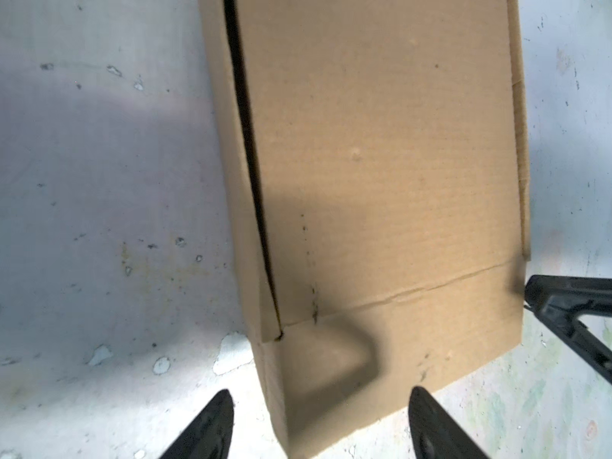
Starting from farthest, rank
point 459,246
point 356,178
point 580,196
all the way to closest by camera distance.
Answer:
1. point 580,196
2. point 459,246
3. point 356,178

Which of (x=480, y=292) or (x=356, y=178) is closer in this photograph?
(x=356, y=178)

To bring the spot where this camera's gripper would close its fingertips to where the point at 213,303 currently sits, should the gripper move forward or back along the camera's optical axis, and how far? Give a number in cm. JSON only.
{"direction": "forward", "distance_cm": 3.8}

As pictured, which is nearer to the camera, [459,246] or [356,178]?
[356,178]

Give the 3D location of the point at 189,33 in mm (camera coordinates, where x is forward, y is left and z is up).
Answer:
(132, 54, 85)

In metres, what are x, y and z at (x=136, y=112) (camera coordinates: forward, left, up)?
(0.121, 0.074, 0.047)

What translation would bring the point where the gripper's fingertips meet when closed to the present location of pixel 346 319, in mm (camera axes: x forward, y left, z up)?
(5, -11, 26)

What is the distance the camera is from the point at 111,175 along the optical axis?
0.117 meters

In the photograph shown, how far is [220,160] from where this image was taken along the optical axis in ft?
0.436

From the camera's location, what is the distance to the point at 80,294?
0.110m

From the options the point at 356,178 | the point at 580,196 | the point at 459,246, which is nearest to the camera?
the point at 356,178

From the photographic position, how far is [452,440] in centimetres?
6.1

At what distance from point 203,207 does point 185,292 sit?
0.126ft

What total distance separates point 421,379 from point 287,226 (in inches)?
3.53

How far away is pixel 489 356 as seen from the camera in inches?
5.09

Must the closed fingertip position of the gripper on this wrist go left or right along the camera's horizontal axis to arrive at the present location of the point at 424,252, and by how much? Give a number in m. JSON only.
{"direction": "right", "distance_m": 0.048}

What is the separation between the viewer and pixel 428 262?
0.365 feet

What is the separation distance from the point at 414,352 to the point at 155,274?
4.75 inches

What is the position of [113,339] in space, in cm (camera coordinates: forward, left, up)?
(11.2, 8.3, -4.4)

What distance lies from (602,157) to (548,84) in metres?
0.133

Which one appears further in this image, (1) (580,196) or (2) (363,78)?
(1) (580,196)

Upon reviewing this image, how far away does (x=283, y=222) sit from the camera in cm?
8.7

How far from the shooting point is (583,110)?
281mm

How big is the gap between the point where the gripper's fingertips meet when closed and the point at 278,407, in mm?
15

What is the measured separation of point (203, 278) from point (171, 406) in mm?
57

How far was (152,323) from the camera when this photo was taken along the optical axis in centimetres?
11.8

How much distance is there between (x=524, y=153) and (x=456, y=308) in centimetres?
9.2
